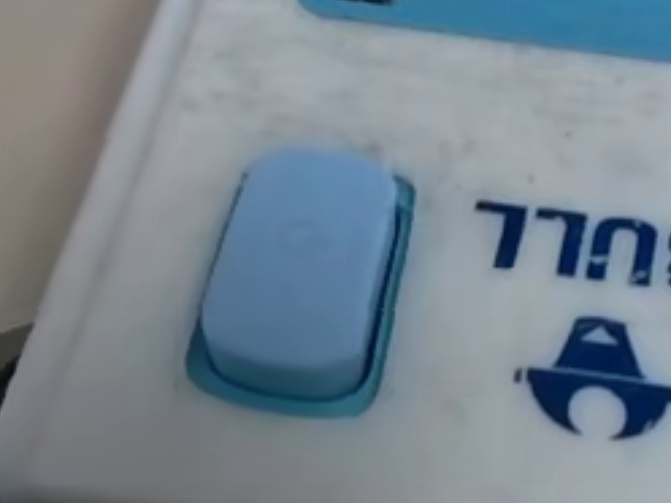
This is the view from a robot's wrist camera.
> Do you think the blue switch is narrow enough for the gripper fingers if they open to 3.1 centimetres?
yes
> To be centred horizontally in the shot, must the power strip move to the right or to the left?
left
